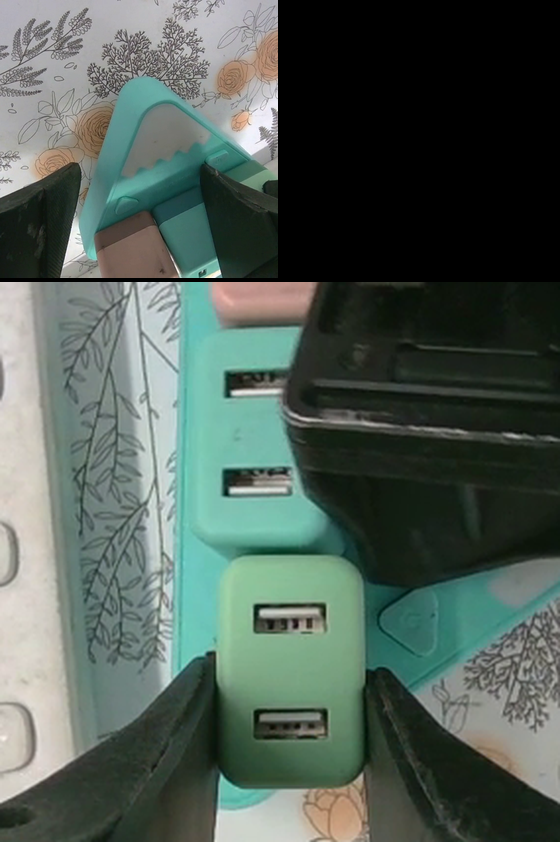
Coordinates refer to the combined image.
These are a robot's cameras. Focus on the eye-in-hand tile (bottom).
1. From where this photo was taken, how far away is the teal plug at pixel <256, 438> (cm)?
About 13.4 centimeters.
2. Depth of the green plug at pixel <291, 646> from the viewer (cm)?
Roughly 13.1 centimeters.
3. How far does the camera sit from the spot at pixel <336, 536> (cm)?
It's roughly 13.8 centimeters from the lens.
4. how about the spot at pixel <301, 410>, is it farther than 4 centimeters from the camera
Yep
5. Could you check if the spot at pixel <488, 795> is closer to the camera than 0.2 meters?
Yep
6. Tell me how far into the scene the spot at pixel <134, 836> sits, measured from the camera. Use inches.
Approximately 2.6 inches.
